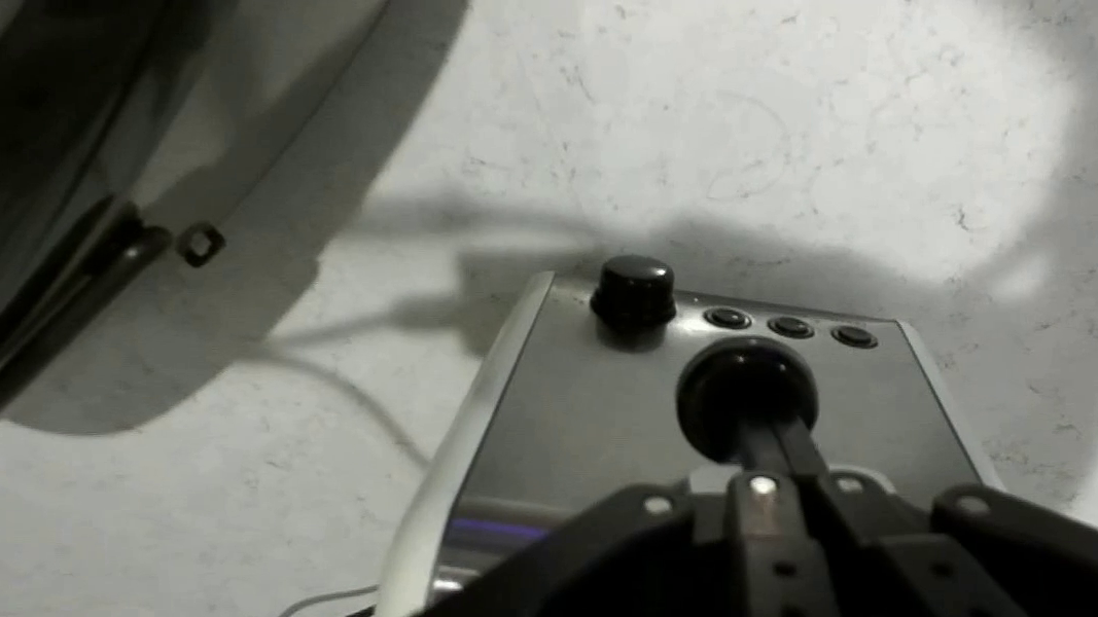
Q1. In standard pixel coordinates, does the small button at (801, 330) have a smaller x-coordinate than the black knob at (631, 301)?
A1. no

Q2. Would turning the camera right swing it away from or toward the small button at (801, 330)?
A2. toward

